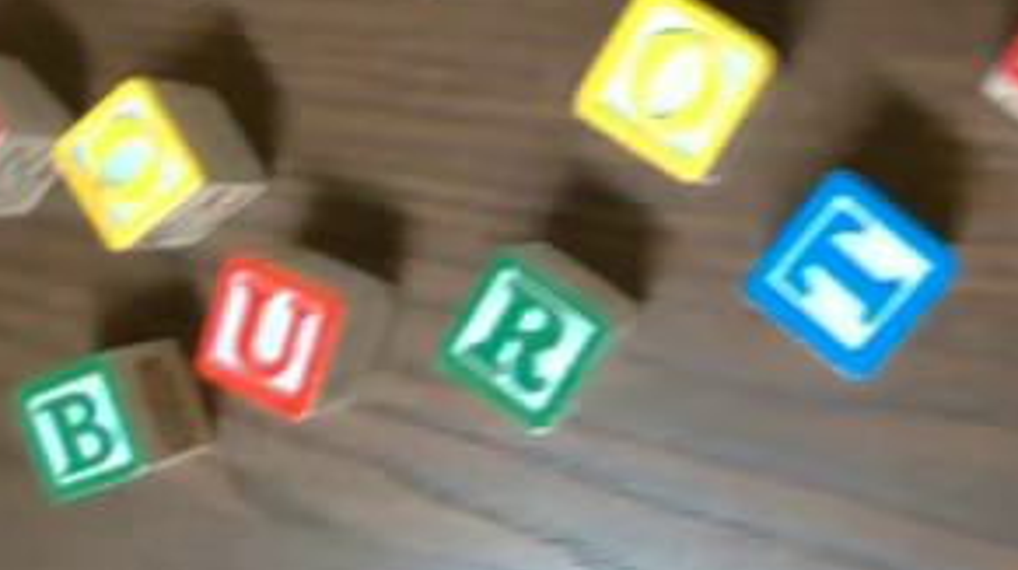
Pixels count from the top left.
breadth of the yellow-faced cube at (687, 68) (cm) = 3
